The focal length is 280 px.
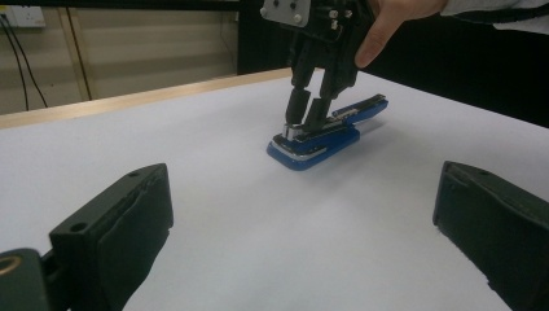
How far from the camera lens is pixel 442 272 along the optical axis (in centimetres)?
21.3

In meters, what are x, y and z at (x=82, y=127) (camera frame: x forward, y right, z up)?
(0.333, -0.229, 0.034)

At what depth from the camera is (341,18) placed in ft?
0.825

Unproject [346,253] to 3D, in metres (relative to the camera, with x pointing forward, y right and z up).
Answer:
(0.219, 0.056, -0.076)

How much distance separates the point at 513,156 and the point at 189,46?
59.60 inches

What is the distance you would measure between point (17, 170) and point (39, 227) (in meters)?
0.089

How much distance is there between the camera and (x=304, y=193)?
27.6 cm

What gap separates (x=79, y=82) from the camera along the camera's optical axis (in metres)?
1.274

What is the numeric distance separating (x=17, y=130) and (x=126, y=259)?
0.358m

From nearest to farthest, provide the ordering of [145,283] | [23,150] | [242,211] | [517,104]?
[145,283] → [242,211] → [23,150] → [517,104]

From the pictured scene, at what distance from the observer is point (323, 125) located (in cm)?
31.4

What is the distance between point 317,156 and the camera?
0.319m

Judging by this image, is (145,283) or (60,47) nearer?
(145,283)

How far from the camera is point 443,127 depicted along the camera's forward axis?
1.508 feet

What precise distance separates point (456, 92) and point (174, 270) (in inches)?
37.09

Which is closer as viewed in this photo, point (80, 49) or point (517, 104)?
point (517, 104)

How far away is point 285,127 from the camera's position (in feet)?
1.007

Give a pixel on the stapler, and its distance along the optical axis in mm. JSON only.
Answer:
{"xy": [324, 139], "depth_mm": 341}
